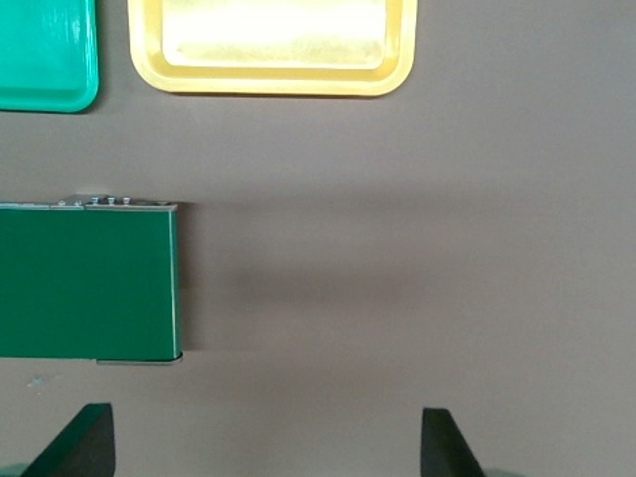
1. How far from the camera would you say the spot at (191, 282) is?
Approximately 56.6 centimeters.
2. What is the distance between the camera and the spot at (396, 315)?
Approximately 58.4 centimeters.
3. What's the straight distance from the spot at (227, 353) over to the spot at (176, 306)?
Approximately 10.4 centimeters.
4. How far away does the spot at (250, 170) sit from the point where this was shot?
Approximately 53.8 centimeters.
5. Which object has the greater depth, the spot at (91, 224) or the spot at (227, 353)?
The spot at (227, 353).
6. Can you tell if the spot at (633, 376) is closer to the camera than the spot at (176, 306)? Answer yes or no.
No.
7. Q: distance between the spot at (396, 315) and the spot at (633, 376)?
Approximately 29.1 centimeters.
